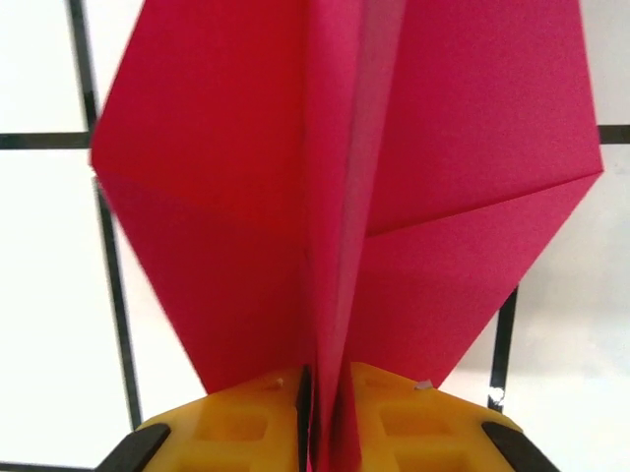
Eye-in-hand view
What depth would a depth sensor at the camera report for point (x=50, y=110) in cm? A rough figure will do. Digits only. 9
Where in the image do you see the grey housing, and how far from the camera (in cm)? Not in view
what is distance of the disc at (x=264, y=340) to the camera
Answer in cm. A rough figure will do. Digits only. Not in this picture
